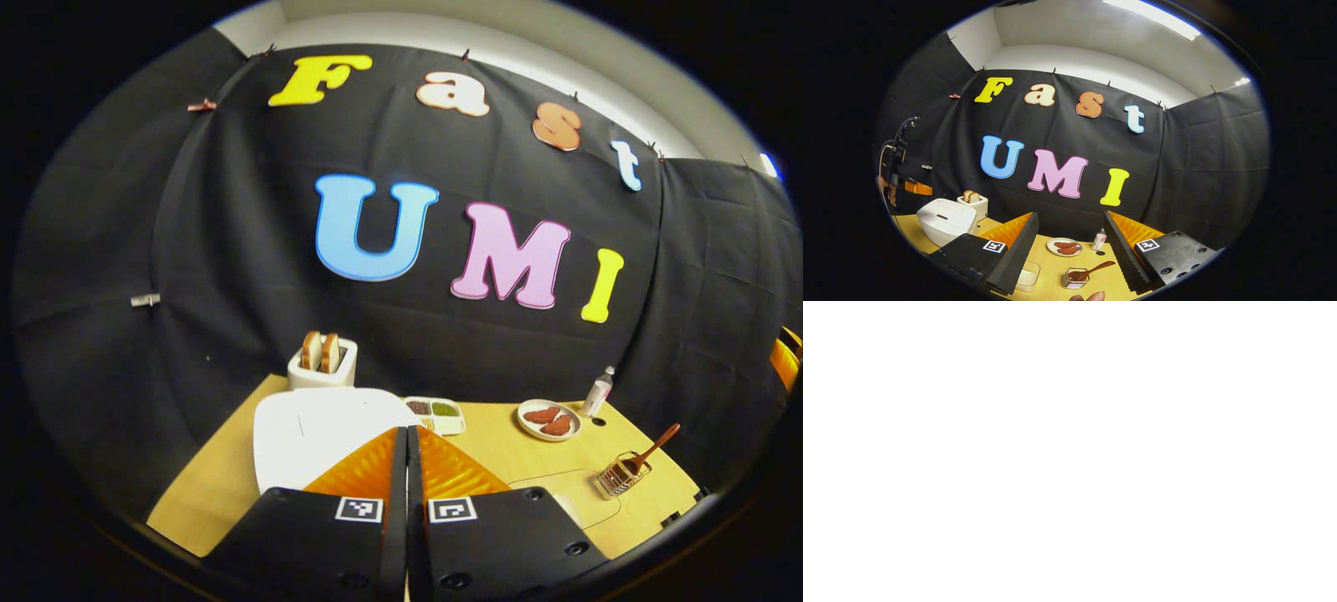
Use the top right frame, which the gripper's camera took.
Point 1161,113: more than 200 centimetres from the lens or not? No
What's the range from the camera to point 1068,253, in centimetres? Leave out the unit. 50.4
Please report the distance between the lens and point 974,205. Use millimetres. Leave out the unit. 540
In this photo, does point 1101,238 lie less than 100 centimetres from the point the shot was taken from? Yes
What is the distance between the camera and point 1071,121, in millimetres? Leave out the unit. 941
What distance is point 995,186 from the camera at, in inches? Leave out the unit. 32.2
